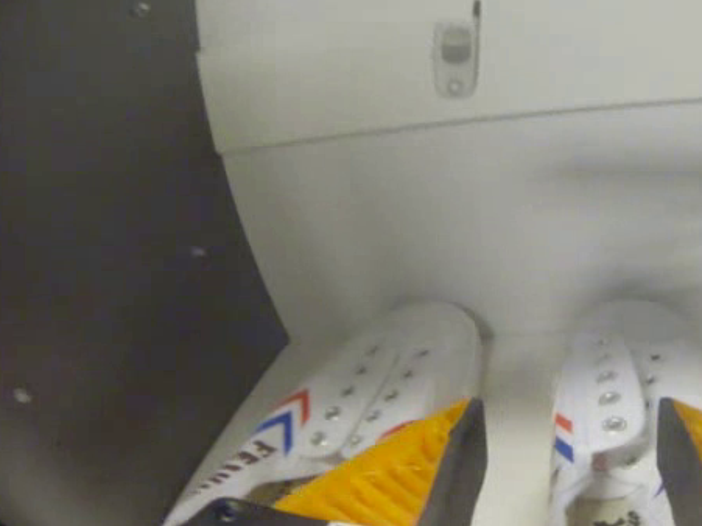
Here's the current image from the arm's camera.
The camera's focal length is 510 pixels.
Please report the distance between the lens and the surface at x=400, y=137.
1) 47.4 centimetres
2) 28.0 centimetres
2) 28.0 centimetres
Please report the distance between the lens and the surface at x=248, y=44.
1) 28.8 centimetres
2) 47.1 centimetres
1) 28.8 centimetres
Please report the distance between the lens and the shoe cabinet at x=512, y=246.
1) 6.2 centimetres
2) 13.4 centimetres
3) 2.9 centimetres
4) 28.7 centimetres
4) 28.7 centimetres
